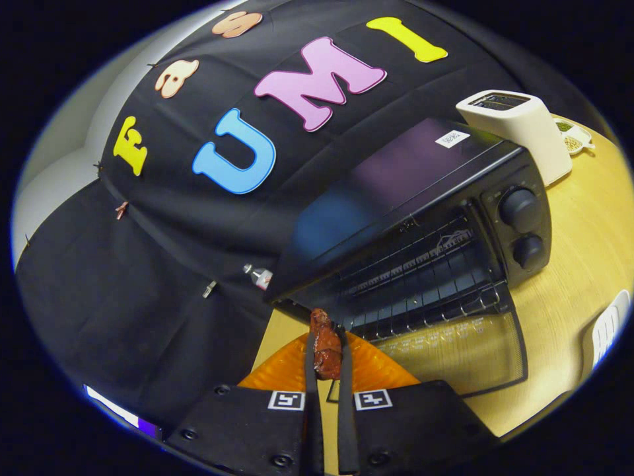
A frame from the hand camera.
Query: State how much farther from the camera the spot at x=393, y=133 is than the spot at x=471, y=207. Give it in centimetres. Answer in a sentence.
Result: Compared with the spot at x=471, y=207, the spot at x=393, y=133 is farther from the lens by 43 cm.
Query: Distance of the spot at x=471, y=207 relative to the spot at x=231, y=148? Give it in centimetres. Answer in a sentence.
Result: The distance separating the spot at x=231, y=148 and the spot at x=471, y=207 is roughly 77 cm.
Query: Distance of the spot at x=231, y=148 from the lens? Give it in centimetres. Answer in a sentence.
Result: The spot at x=231, y=148 sits 67 cm from the camera.
Query: Camera distance of the spot at x=265, y=385? Give it in centimetres. Answer in a sentence.
Result: From where the picture was taken, the spot at x=265, y=385 is about 7 cm away.
Query: Between the spot at x=228, y=286 and the spot at x=164, y=152, which is nearer the lens? Answer in a sentence.
Result: In the comparison between the spot at x=164, y=152 and the spot at x=228, y=286, the closer to the camera is the spot at x=164, y=152.
Query: How much distance separates the camera from the spot at x=307, y=202? Give it in centimetres. Answer in a sentence.
Result: The spot at x=307, y=202 has a depth from the camera of 78 cm.
Query: How far is the spot at x=393, y=133 away from the spot at x=164, y=152? Give it in centimetres. Answer in a sentence.
Result: The spot at x=164, y=152 lies at a distance from the spot at x=393, y=133 of about 90 cm.
